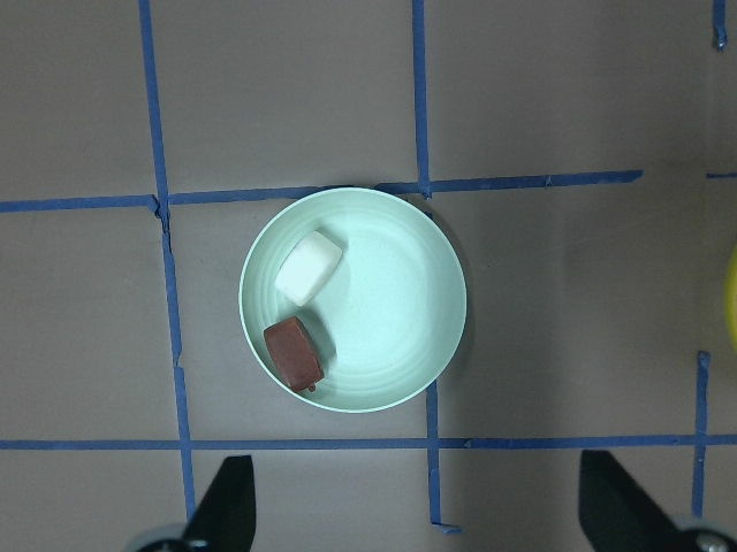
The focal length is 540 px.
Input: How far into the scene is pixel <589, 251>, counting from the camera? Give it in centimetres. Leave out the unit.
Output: 47
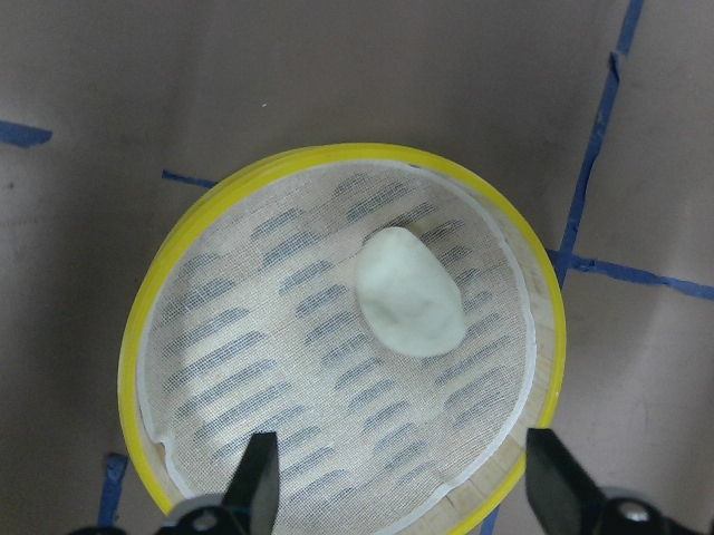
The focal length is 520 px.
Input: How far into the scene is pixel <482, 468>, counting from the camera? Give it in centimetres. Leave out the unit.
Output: 29
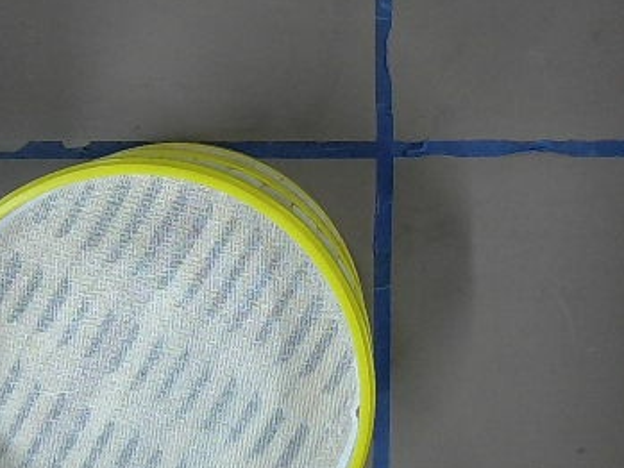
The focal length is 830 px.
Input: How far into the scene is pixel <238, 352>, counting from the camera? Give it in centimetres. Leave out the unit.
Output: 42
